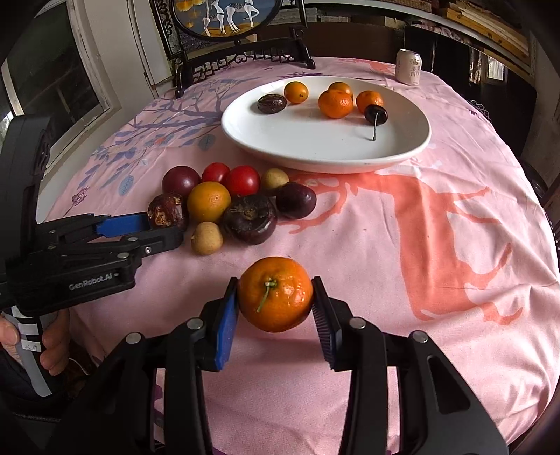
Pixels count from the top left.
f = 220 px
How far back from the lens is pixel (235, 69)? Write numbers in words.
fifty-two centimetres
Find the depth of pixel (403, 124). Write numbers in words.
twenty-two centimetres
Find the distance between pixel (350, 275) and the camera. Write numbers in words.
fourteen centimetres
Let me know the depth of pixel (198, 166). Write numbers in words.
twenty-three centimetres
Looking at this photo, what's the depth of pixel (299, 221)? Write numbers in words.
seventeen centimetres
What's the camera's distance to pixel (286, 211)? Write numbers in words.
sixteen centimetres
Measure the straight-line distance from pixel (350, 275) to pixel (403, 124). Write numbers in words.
twenty-one centimetres
